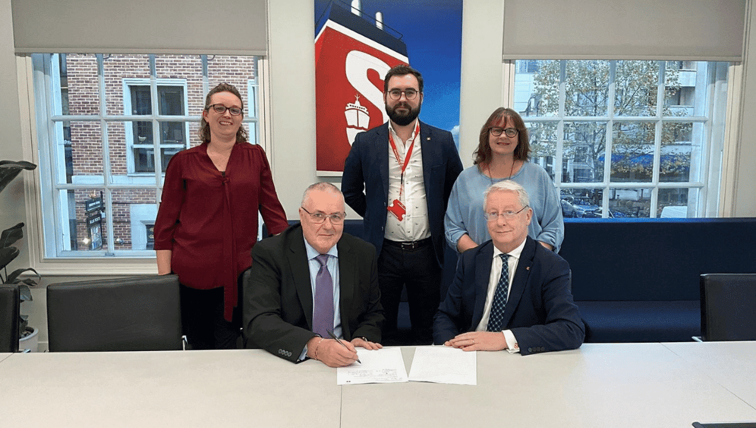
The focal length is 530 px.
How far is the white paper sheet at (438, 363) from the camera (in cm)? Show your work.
Opposite edges: (411, 363), (476, 369)
Actual span ~ 20.4 cm
Apparent span = sqrt((476 - 411)**2 + (369 - 363)**2) = 65 px
Distance = focal length * actual span / apparent span = 530 * 20.4 / 65 = 166.3 cm
